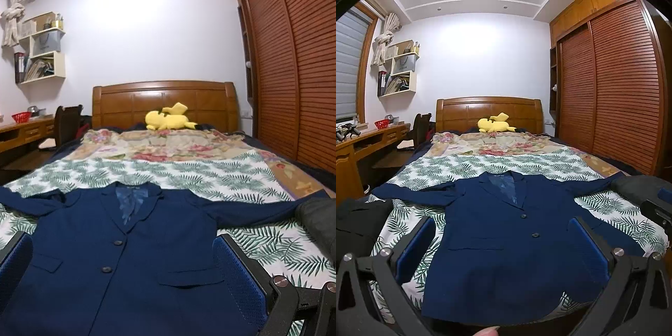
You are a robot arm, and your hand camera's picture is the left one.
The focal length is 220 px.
(1) Could you estimate how far the navy blue blazer at column 128, row 272 is from the camera? Report lengths in centimeters.
Solution: That's 35.5 cm.
(2) The navy blue blazer at column 128, row 272 from the point at column 259, row 216, distance? Report lengths in centimeters.
Solution: They're about 37.6 cm apart.
(3) Distance of the point at column 57, row 87 relative to the point at column 174, row 192? Report lengths in centimeters.
Solution: I get 210.5 cm.
(4) Say the depth of the point at column 64, row 152. Report lengths in centimeters.
Solution: Its depth is about 139.7 cm.
(5) Estimate how far from the lens the point at column 255, row 121 is. Report lengths in centimeters.
Solution: Around 178.7 cm.
